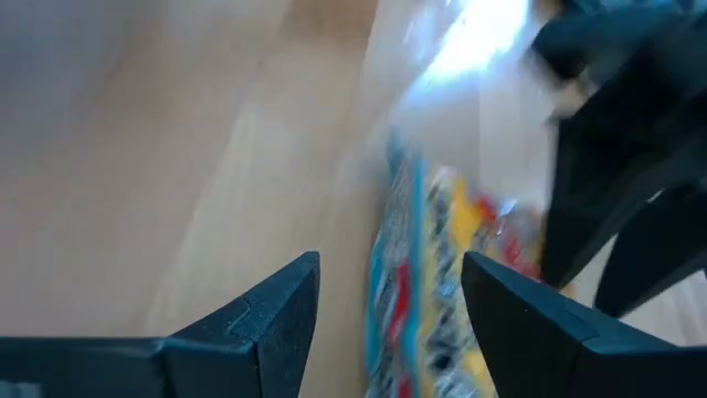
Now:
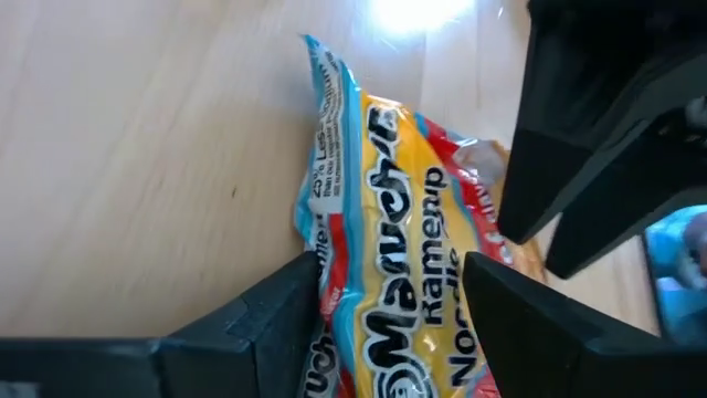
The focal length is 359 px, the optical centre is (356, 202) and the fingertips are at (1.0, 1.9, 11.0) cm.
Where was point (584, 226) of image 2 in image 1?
[623, 279]
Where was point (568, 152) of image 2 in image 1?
[585, 221]
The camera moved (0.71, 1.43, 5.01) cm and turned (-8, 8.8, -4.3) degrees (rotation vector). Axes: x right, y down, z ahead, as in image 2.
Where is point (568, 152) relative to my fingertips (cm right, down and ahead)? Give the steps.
In image 1: (585, 221)
Lens distortion: small
Corrected for the turn = (585, 221) rotated by (8, -8.8, 4.3) degrees = (514, 185)
Disparity in x = 514 - 568 = -54 px
Pixels from centre = 514 - 356 = 158 px
Depth = (focal length * move right - pixels from centre * move ahead) / disparity = (359 * 0.71 - 158 * 5.01) / (-54) = (254.89 - 791.58) / (-54) = -536.69 / (-54) = 9.9 cm
Right of the camera = (x - centre x) * depth / focal length = (568 - 356) * 9.9 / 359 = 5.8 cm
Down from the camera = (y - centre y) * depth / focal length = (152 - 202) * 9.9 / 359 = -1.4 cm
Offset = (right, down, depth) - fingertips = (5.8, -1.4, 9.9) - (1.0, 1.9, 11.0) = (4.8, -3.3, -1.1) cm
Between the fingers? no
